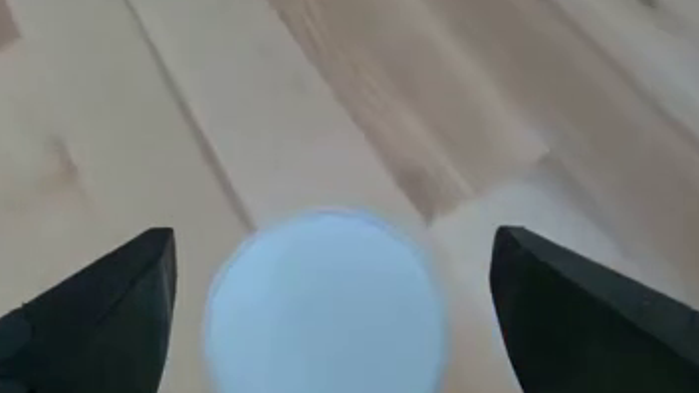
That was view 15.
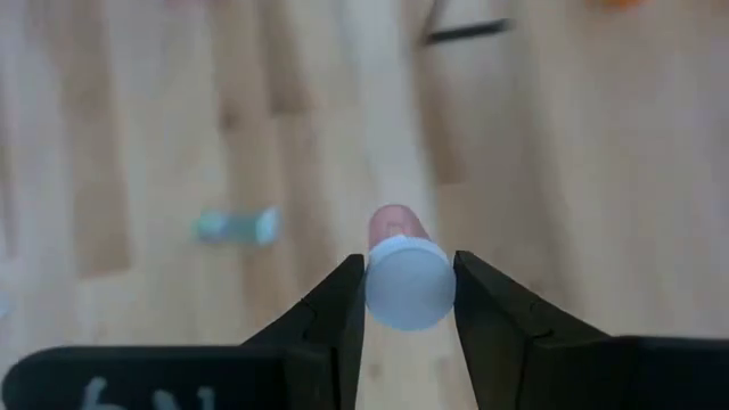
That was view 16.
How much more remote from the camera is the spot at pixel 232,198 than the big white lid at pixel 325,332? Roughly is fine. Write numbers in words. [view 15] nine centimetres
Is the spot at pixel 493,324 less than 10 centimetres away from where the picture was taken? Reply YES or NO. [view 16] YES
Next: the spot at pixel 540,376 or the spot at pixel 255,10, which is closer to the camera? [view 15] the spot at pixel 540,376
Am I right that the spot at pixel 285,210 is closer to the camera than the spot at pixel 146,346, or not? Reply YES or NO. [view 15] NO
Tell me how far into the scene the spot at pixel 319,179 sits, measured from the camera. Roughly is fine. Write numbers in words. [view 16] thirty-three centimetres
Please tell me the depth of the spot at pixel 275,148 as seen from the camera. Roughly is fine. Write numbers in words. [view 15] twenty-one centimetres
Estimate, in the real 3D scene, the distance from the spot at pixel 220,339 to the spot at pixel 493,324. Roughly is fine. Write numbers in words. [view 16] twenty-nine centimetres
